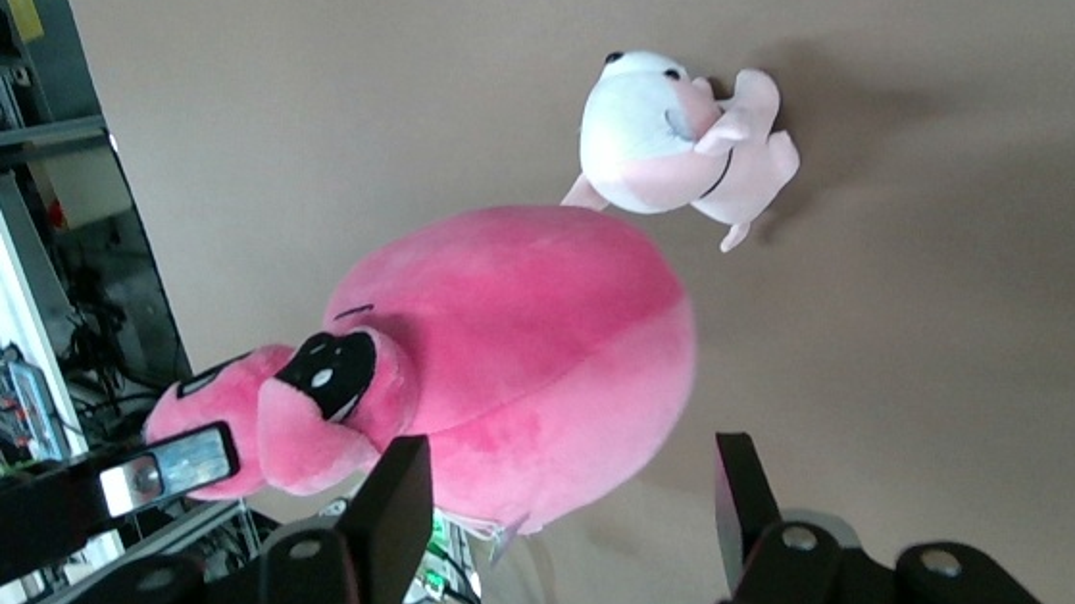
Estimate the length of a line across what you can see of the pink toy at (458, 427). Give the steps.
Actual span ≈ 9.9 cm
Opposite edges: (352, 269), (528, 531)
Span in the image = √((528 − 352)² + (531 − 269)²) = 316 px
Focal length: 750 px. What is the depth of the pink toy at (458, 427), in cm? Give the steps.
Distance = focal length × actual span / span in the image = 750 × 9.9 / 316 = 23.5 cm
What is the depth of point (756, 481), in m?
0.13
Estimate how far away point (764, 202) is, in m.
0.60
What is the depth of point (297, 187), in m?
1.07
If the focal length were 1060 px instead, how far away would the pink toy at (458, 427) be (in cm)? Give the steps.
Distance = focal length × actual span / span in the image = 1060 × 9.9 / 316 = 33.2 cm
